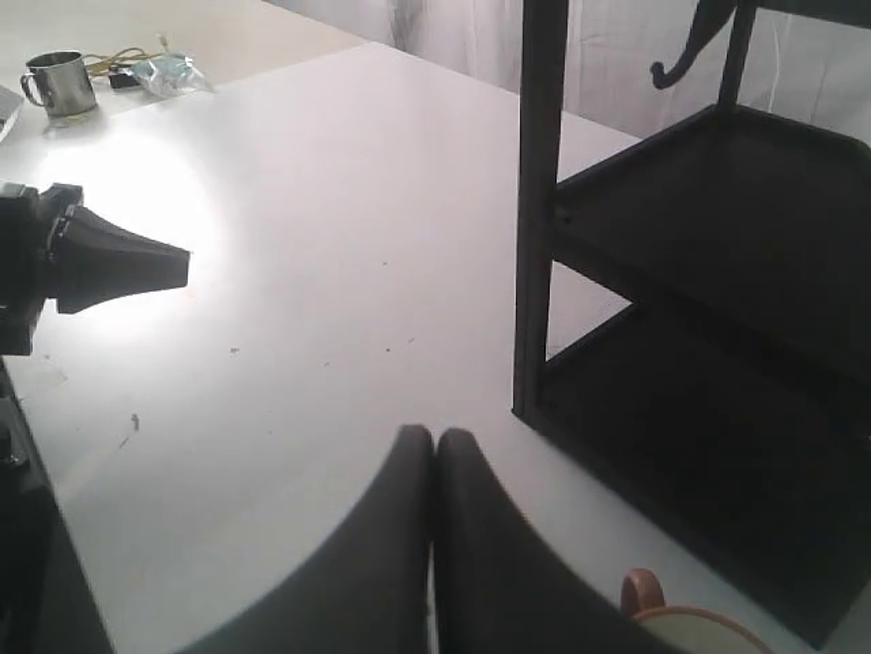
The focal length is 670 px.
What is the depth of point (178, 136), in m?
1.012
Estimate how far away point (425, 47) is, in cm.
133.8
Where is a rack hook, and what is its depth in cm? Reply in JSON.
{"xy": [702, 30], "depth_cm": 27.8}
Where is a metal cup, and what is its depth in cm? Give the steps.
Position in the image: (59, 82)
Edge pixels: (46, 54), (66, 118)
Apparent size = √((66 - 46)² + (118 - 54)²) = 67 px
Physical size ≈ 11.4 cm
Depth = focal length · physical size / apparent size = 670 · 11.4 / 67 = 114.0 cm
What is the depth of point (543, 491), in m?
0.464
